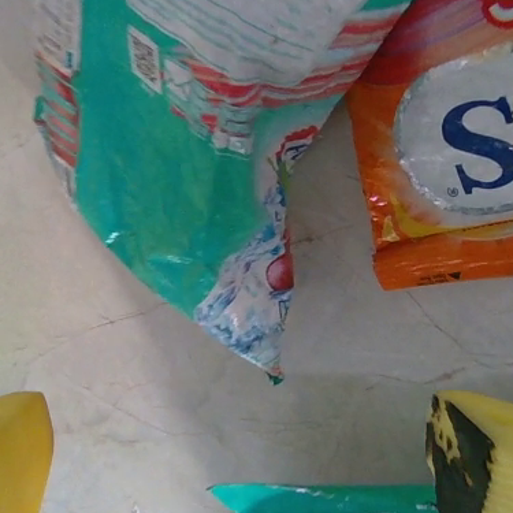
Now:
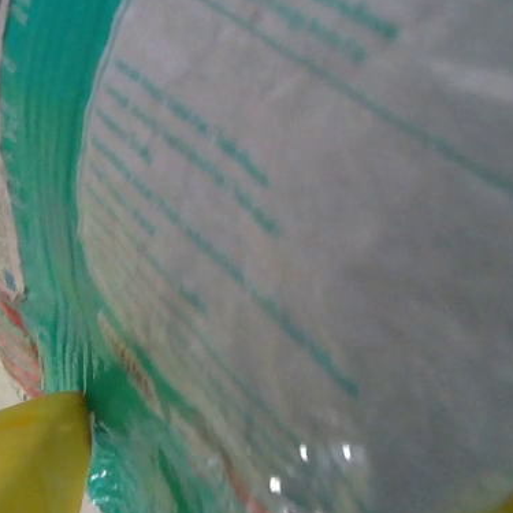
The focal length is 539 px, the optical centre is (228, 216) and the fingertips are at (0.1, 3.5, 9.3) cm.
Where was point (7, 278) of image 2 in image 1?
[68, 58]
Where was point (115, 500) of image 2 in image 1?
[121, 232]
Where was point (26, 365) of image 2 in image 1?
[70, 136]
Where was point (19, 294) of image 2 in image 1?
[74, 70]
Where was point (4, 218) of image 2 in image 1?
[75, 4]
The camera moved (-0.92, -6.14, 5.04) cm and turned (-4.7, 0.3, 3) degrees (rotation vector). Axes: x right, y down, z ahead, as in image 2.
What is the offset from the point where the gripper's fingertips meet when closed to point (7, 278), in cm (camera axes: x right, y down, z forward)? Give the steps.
In image 1: (68, 58)
Lens distortion: small
Corrected for the turn = (68, 58) rotated by (4.7, -0.3, -3) degrees = (51, 17)
Parallax in y = 17 - 278 = -261 px
Pixels from centre = 17 - 216 = -199 px
Depth = (focal length * move down - pixels from centre * move ahead) / parallax = (539 * (-6.14) - (-199) * 5.04) / (-261) = (-3309.46 - (-1002.96)) / (-261) = -2306.5 / (-261) = 8.8 cm
Right of the camera = (x - centre x) * depth / focal length = (7 - 228) * 8.8 / 539 = -3.6 cm
Down from the camera = (y - centre y) * depth / focal length = (278 - 216) * 8.8 / 539 = 1.0 cm
From the fingertips = (right, down, depth) - fingertips = (-3.6, 1.0, 8.8) - (0.1, 3.5, 9.3) = (-3.7, -2.5, -0.5) cm
Is that point where the fingertips would close? no
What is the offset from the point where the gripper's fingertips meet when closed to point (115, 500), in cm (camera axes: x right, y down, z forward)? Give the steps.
In image 1: (121, 232)
Lens distortion: small
Corrected for the turn = (121, 232) rotated by (4.7, -0.3, -3) degrees = (118, 193)
Parallax in y = 193 - 500 = -307 px
Pixels from centre = 193 - 216 = -23 px
Depth = (focal length * move down - pixels from centre * move ahead) / parallax = (539 * (-6.14) - (-23) * 5.04) / (-307) = (-3309.46 - (-115.92)) / (-307) = -3193.54 / (-307) = 10.4 cm
Right of the camera = (x - centre x) * depth / focal length = (115 - 228) * 10.4 / 539 = -2.2 cm
Down from the camera = (y - centre y) * depth / focal length = (500 - 216) * 10.4 / 539 = 5.5 cm
From the fingertips = (right, down, depth) - fingertips = (-2.2, 5.5, 10.4) - (0.1, 3.5, 9.3) = (-2.3, 2.0, 1.1) cm
Is that point where the fingertips would close? no
